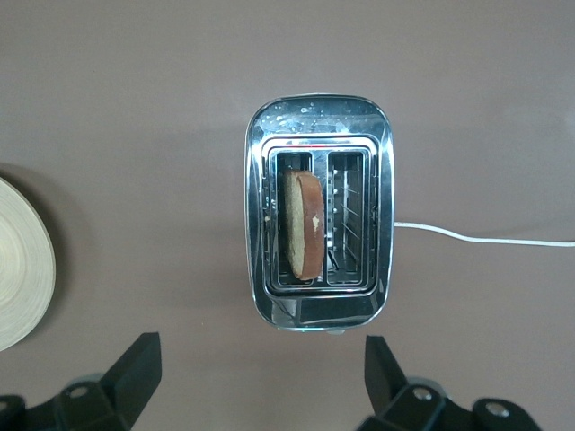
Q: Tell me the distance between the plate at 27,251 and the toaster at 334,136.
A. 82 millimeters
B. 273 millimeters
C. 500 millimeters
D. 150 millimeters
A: C
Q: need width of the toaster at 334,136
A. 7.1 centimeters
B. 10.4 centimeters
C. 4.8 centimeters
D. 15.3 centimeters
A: D
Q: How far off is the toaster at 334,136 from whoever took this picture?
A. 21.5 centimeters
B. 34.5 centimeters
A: B
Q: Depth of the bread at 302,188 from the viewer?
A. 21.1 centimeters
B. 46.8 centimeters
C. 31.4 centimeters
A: C
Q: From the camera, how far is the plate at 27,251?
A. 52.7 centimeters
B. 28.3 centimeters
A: A
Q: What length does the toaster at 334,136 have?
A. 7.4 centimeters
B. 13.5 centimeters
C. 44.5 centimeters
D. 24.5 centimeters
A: D
